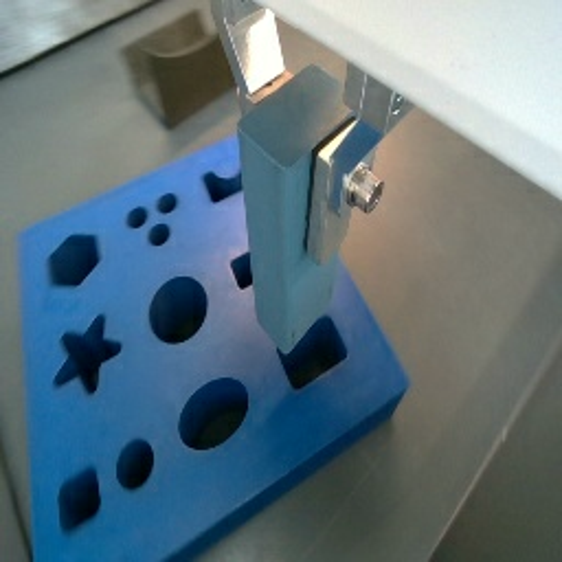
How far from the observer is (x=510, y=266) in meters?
0.317

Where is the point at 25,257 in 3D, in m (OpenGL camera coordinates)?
(-0.200, 0.015, -0.273)

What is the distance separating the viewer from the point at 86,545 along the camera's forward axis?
18.5 cm

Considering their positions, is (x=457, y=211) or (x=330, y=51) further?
(x=330, y=51)

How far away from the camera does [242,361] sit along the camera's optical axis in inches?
9.05

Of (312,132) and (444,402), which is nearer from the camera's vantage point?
(312,132)

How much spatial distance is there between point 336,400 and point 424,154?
0.268 metres

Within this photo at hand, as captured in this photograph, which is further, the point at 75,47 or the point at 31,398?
the point at 75,47

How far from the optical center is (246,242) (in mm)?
273

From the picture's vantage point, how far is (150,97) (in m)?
0.441

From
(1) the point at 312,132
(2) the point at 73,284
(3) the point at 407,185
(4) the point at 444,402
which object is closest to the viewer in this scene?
(1) the point at 312,132

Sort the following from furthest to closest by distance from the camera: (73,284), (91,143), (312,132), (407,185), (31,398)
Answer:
1. (91,143)
2. (407,185)
3. (73,284)
4. (31,398)
5. (312,132)

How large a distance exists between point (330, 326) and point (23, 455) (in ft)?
0.785

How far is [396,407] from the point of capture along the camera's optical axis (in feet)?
0.803

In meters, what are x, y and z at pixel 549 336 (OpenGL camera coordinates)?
(0.231, -0.034, -0.285)

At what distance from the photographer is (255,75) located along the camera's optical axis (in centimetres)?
13.6

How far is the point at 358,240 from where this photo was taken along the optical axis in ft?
1.097

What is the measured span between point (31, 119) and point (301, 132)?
461 mm

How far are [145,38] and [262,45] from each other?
1.267 ft

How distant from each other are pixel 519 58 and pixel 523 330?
288 millimetres

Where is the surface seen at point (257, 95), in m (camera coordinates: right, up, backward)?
(-0.007, 0.057, -0.138)

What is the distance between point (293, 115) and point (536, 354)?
0.273m

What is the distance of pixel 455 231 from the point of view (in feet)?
1.102
